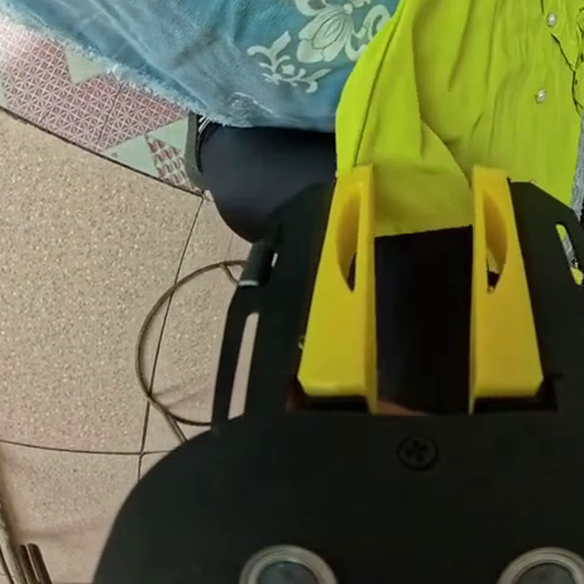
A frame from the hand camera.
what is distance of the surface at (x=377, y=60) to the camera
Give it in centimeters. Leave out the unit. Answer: 18
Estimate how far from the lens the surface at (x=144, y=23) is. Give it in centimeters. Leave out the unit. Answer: 21
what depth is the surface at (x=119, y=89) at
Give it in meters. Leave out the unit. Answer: 0.62
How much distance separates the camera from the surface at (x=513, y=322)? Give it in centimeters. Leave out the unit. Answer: 7
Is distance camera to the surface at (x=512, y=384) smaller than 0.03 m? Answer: no
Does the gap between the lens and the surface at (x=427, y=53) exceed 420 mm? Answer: no
